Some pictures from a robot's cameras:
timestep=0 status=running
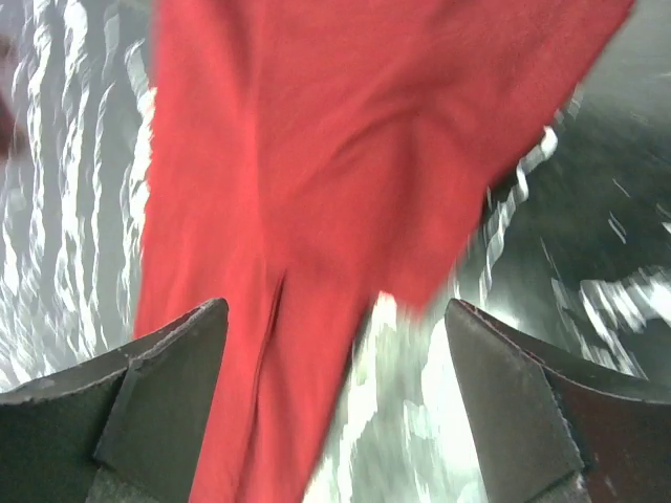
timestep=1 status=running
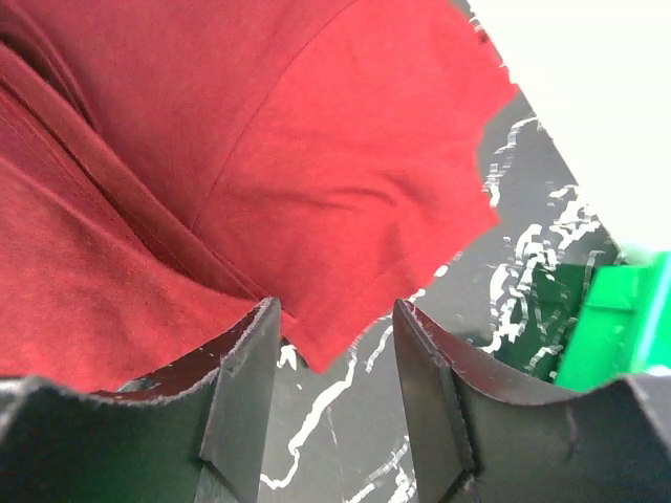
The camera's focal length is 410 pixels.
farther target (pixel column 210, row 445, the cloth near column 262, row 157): the cloth near column 262, row 157
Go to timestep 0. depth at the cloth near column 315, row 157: 23.9 centimeters
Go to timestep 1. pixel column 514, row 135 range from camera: 32.1 centimeters
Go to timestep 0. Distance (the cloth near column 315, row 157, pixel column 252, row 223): 6.4 centimeters
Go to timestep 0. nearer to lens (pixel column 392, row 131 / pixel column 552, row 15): pixel column 552, row 15
